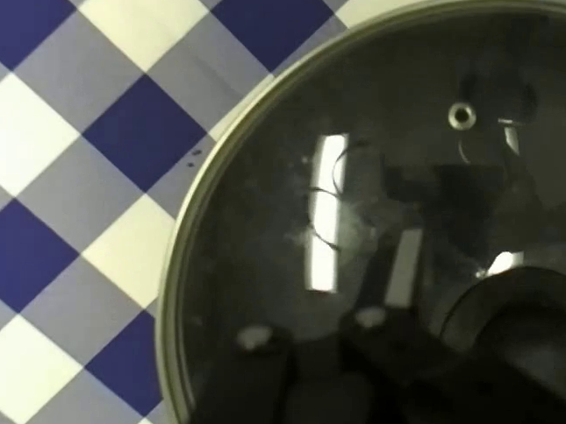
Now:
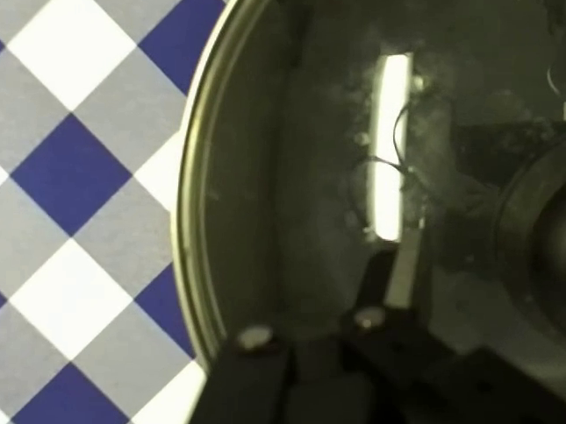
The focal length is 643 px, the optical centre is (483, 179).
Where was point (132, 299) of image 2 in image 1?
[83, 367]
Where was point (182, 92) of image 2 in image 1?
[127, 177]
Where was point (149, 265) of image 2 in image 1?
[99, 335]
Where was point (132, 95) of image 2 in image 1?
[77, 181]
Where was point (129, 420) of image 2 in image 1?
out of view
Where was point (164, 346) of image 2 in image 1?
[116, 407]
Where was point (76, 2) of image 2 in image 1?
[17, 94]
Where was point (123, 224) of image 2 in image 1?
[71, 299]
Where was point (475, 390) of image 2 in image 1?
on the gripper
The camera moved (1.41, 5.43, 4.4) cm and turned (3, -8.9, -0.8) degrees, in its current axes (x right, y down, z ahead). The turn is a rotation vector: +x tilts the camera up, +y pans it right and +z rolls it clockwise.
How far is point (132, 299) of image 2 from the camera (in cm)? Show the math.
Same point in image 1: (83, 367)
Lens distortion: small
Corrected for the turn = (83, 367) rotated by (-3, 8.9, 0.8) degrees = (203, 383)
Parallax in y = 383 - 299 = 84 px
Pixels from centre = 383 - 179 = 204 px
Depth = (focal length · move down - pixels from centre · move ahead) / parallax = (643 · 5.43 - 204 · 4.4) / 84 = (3491.49 - 897.6) / 84 = 2593.89 / 84 = 30.9 cm
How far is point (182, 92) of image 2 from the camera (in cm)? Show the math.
Same point in image 1: (127, 177)
Lens distortion: small
Corrected for the turn = (127, 177) rotated by (-3, 8.9, 0.8) degrees = (248, 206)
Parallax in y = 206 - 92 = 114 px
Pixels from centre = 206 - 179 = 27 px
Depth = (focal length · move down - pixels from centre · move ahead) / parallax = (643 · 5.43 - 27 · 4.4) / 114 = (3491.49 - 118.8) / 114 = 3372.69 / 114 = 29.6 cm
